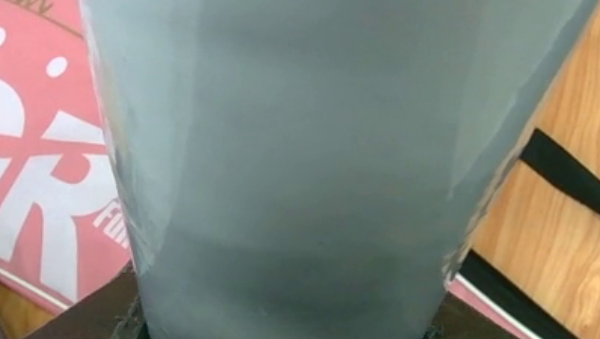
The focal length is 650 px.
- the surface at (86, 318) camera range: 3.6 in
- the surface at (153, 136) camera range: 2.5 in
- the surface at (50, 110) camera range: 16.8 in
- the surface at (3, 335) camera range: 14.5 in
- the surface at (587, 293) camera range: 12.9 in
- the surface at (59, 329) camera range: 3.4 in
